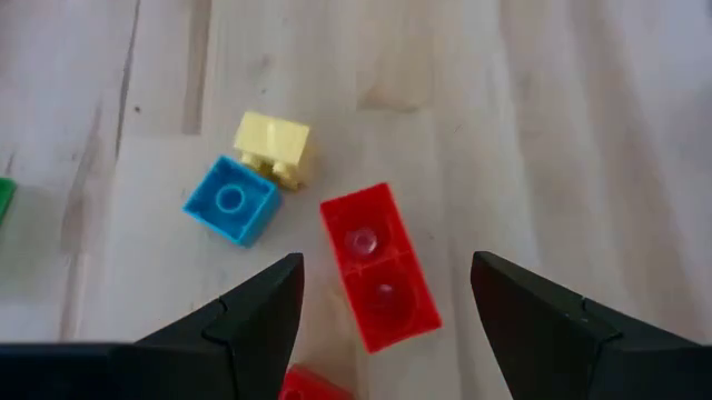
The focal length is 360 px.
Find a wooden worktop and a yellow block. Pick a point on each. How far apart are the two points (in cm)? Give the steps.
Wooden worktop: at (579, 132), depth ~ 20.4 cm
Yellow block: at (274, 141), depth ~ 16.4 cm
Offset in the image plane ~ 16.5 cm
Depth offset = 20.4 - 16.4 = 4.0 cm
Straight-line distance = sqrt(offset in the image plane**2 + depth offset**2) = sqrt(16.5**2 + 4.0**2) = 17.0 cm
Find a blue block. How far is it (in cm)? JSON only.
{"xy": [231, 200], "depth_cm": 17.0}
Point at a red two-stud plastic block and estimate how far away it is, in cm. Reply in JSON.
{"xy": [378, 267], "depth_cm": 14.5}
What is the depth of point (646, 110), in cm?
20.8
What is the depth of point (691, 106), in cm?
21.0
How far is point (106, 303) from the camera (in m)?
0.174
